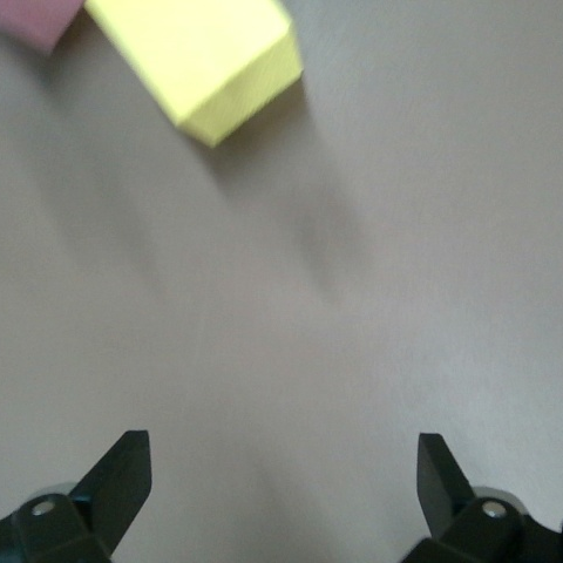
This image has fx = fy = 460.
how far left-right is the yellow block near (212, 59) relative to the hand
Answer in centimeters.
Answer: 3.0 cm to the left
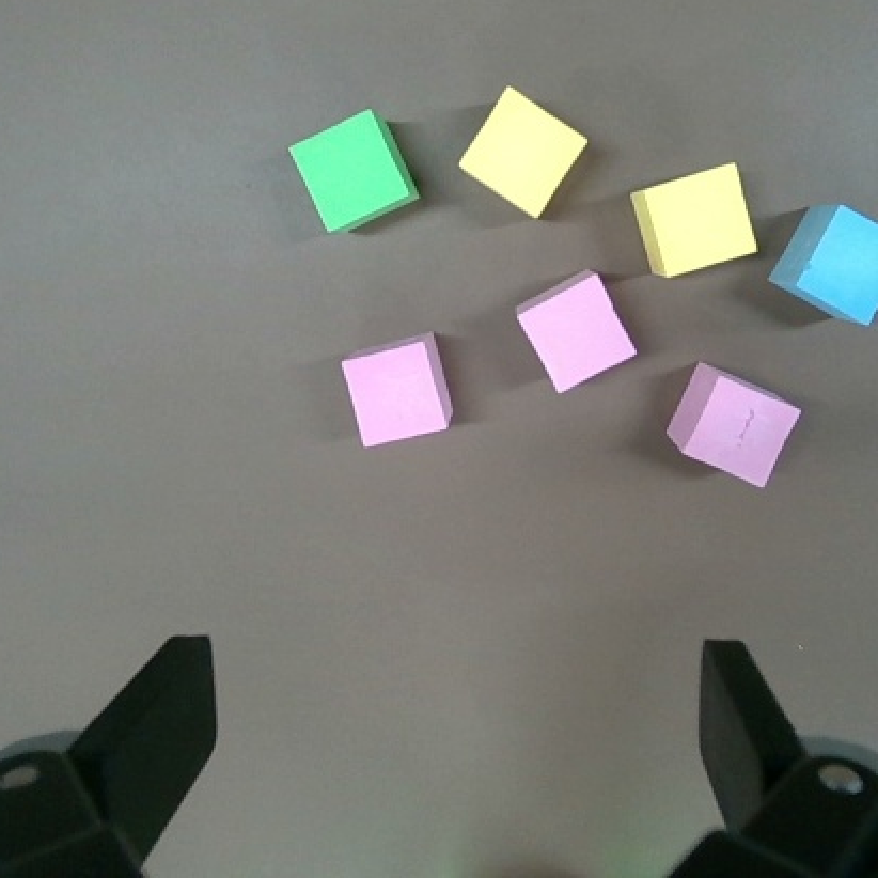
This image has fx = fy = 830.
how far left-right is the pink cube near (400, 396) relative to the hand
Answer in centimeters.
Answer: 6.4 cm to the left
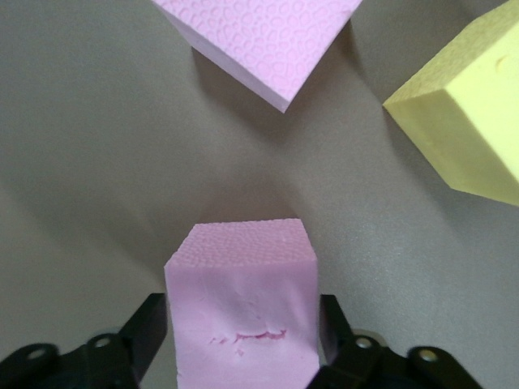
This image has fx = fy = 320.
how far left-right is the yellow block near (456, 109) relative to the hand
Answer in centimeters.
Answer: 8.0 cm to the right
